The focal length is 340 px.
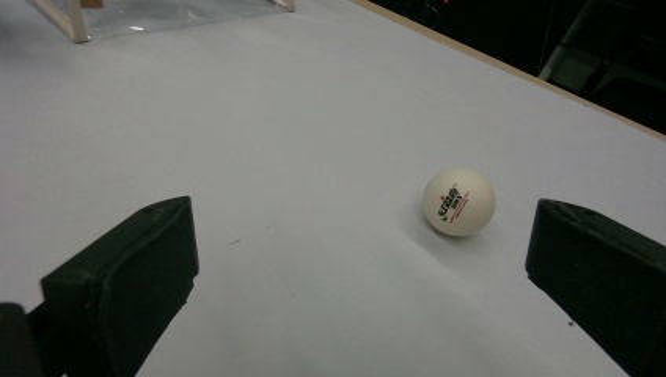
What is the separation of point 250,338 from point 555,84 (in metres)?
1.70

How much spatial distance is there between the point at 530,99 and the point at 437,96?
107mm

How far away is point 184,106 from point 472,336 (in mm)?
239

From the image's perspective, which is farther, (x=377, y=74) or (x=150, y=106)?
(x=377, y=74)

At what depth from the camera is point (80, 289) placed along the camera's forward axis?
52mm

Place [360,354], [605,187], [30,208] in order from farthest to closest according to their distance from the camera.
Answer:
[605,187], [30,208], [360,354]

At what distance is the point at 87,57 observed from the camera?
0.930 feet

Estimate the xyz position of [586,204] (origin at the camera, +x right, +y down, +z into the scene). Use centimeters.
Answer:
(18.3, 1.2, 24.3)

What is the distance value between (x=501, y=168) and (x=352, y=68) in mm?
175

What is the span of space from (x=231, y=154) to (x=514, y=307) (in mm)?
186

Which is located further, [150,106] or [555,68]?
[555,68]

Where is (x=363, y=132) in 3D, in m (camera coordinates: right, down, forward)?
(0.024, -0.043, 0.266)

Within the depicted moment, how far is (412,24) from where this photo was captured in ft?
1.75

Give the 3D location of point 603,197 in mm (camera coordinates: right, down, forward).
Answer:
(203, 7, 253)

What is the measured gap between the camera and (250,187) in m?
0.20

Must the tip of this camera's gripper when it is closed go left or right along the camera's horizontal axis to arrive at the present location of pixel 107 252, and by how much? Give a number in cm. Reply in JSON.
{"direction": "left", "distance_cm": 4.9}

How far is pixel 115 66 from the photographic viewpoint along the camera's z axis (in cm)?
28.0

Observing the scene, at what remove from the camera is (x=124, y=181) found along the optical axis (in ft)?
0.64

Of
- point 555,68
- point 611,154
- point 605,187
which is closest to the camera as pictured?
point 605,187

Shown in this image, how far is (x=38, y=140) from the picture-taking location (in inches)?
8.09

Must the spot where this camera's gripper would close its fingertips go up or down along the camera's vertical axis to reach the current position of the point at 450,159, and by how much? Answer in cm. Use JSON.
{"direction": "up", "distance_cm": 2.8}

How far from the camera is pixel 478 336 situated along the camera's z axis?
15.9cm

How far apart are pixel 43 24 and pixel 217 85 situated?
18.5cm

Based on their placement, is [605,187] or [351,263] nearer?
[351,263]

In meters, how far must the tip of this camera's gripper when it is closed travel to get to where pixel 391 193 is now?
0.11

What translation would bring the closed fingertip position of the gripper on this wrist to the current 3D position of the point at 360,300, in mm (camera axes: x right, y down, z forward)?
(5, 48, 51)

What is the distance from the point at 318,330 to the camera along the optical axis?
0.15 metres
